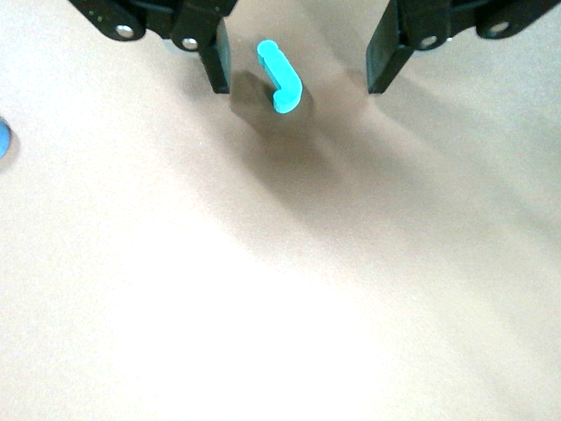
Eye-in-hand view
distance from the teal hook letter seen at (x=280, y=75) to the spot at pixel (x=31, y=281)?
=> Approximately 5.5 in.
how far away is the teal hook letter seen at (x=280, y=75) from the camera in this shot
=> Approximately 6.0 in.
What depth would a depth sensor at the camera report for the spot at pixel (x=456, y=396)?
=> Approximately 5.3 in.
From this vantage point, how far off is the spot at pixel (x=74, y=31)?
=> Approximately 6.5 in.
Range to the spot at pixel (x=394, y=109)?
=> Approximately 6.1 in.
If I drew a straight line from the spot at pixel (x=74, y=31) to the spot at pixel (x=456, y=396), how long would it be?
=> Approximately 9.3 in.
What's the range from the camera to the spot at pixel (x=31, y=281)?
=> Approximately 5.7 in.
